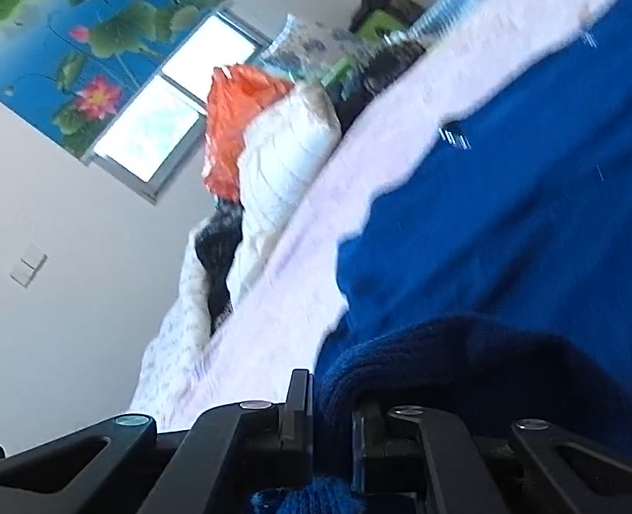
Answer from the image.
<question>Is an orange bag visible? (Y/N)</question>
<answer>Y</answer>
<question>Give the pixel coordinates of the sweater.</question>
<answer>(597, 194)</answer>
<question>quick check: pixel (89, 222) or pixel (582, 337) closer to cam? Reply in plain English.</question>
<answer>The closer one is pixel (582, 337).</answer>
